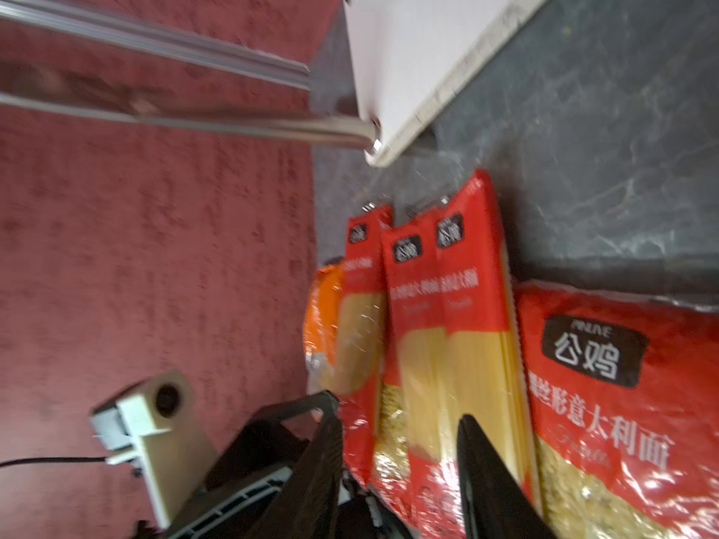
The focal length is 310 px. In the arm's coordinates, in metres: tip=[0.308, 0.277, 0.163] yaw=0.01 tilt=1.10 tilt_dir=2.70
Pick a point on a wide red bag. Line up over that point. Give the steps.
Wide red bag: at (647, 395)
Spot straight below the gripper: (588, 360)
Error right in the image ≈ 0.025 m
Error up in the image ≈ -0.006 m
Image right, in the arm's axes = (cos(yaw), sin(yaw)) = (cos(0.01), sin(0.01)) = (1.000, 0.010)
Image up, in the arm's axes = (-sin(yaw), cos(yaw)) = (-0.010, 1.000)
Move = error right × image right + error up × image up = 0.025 × (1.000, 0.010) + (-0.006) × (-0.010, 1.000) = (0.025, -0.006) m
New position = tip + move = (0.308, 0.277) + (0.025, -0.006) = (0.333, 0.271) m
Length of the move = √(0.025² + (-0.006)²) = 0.026 m
Lined up before moving (within 0.02 m)? 0.026 ≥ 0.02, so no
